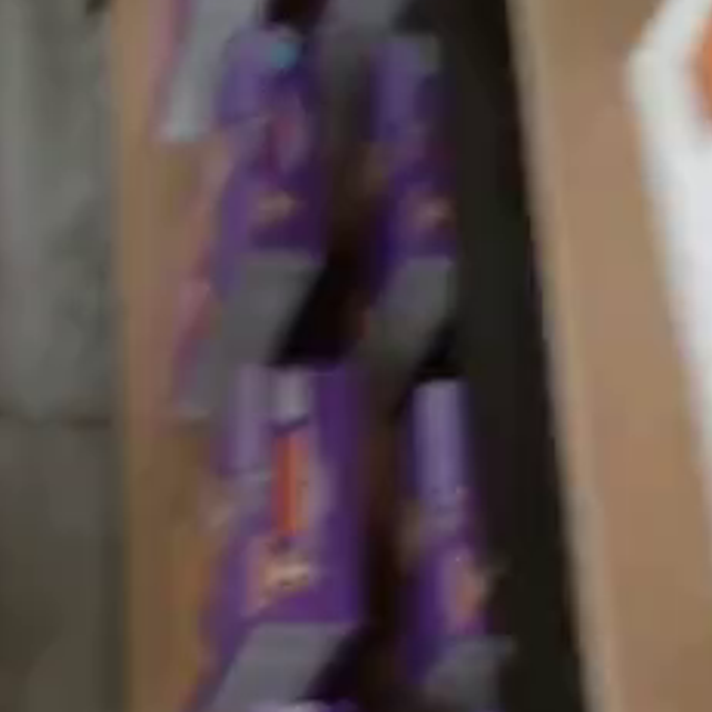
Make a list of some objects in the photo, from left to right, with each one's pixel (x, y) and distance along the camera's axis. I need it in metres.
blue cracker box: [260, 211], 0.945 m
purple snack box: [414, 214], 0.991 m

